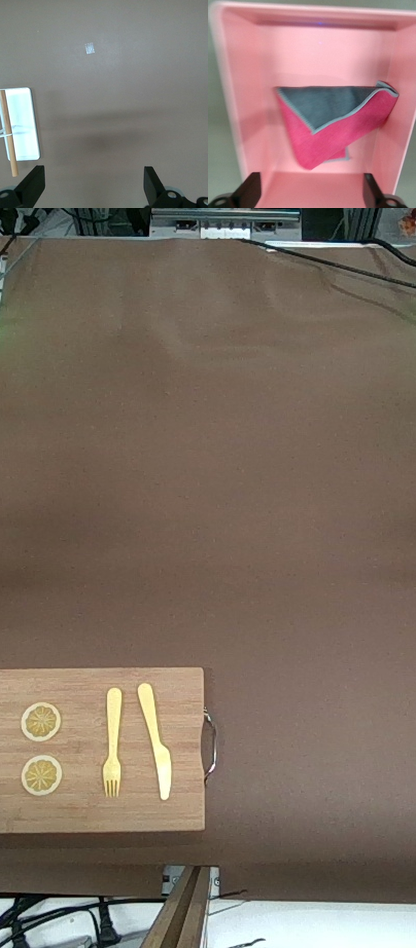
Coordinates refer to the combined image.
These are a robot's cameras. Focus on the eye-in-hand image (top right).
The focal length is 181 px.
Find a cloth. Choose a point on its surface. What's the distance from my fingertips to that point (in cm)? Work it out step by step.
Where the fingertips would meet: pixel (313, 178), depth ≈ 16.4 cm
Cloth: pixel (334, 126), depth ≈ 33.5 cm
Forward = object depth − fingertip depth = 33.5 − 16.4 = 17.1 cm
Right of the fingertips ≈ 2.6 cm
Down from the fingertips ≈ -3.4 cm
Distance = √(forward² + right² + down²) = √(17.1² + 2.6² + (-3.4)²) = 17.6 cm
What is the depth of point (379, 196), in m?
0.12
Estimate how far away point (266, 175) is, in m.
0.36
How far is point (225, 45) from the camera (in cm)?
20.2
